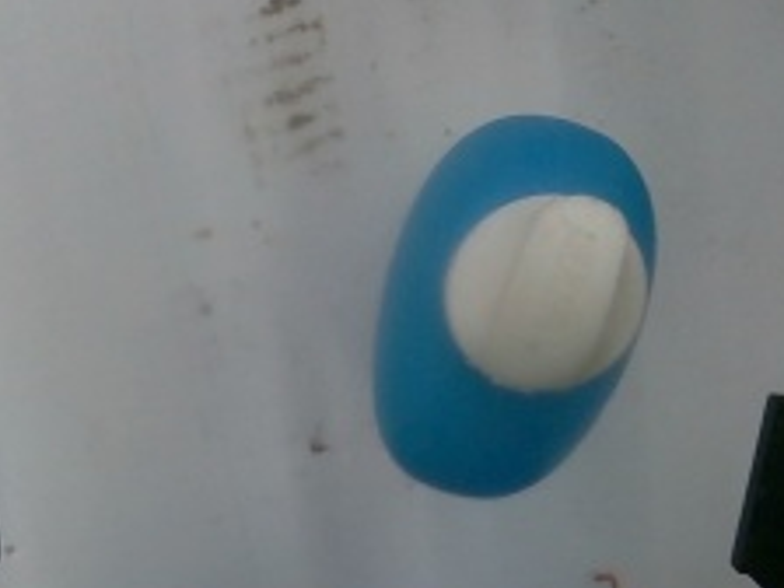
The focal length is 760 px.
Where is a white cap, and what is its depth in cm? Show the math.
Location: (547, 274)
Edge pixels: (546, 197), (546, 386)
Size in the image = 386 - 197 = 189 px
Physical size ≈ 3.1 cm
Depth = focal length · physical size / size in the image = 760 · 3.1 / 189 = 12.5 cm
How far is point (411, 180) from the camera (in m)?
0.31
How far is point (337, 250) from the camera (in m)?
0.31
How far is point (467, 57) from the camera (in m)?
0.29
